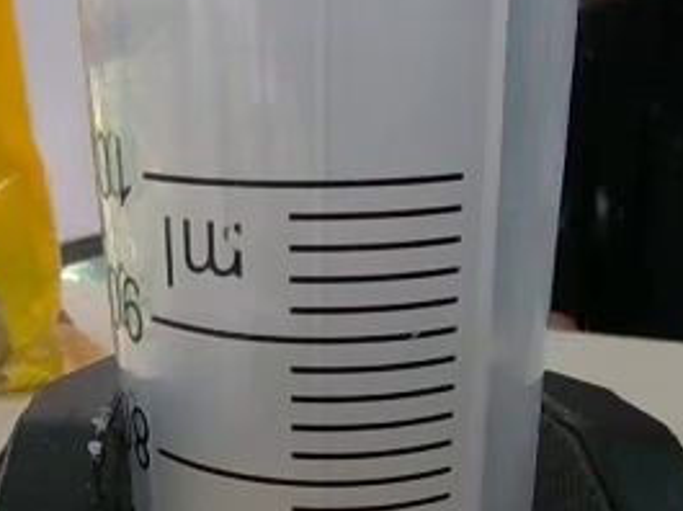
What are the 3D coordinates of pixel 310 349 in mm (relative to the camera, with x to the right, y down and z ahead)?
(-2, 7, 70)

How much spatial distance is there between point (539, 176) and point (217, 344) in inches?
1.02

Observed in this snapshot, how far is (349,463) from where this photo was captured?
72 mm

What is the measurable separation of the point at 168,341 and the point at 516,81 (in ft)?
0.101

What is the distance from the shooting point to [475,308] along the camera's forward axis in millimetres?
73

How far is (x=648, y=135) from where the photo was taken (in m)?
0.931

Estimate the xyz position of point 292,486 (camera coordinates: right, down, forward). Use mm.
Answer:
(-4, 17, 73)

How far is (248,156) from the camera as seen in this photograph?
0.226 ft

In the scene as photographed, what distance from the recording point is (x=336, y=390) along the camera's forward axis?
0.234 ft

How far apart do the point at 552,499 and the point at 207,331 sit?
0.031m

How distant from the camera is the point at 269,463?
0.073 meters

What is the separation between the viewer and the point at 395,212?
6.9 cm

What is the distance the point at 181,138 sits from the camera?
0.071 metres

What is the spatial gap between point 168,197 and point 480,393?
0.087 ft

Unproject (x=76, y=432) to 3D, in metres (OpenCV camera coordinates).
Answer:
(-0.021, 0.014, 0.078)

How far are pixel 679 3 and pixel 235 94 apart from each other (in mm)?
947

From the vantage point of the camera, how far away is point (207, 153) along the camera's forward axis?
0.230ft
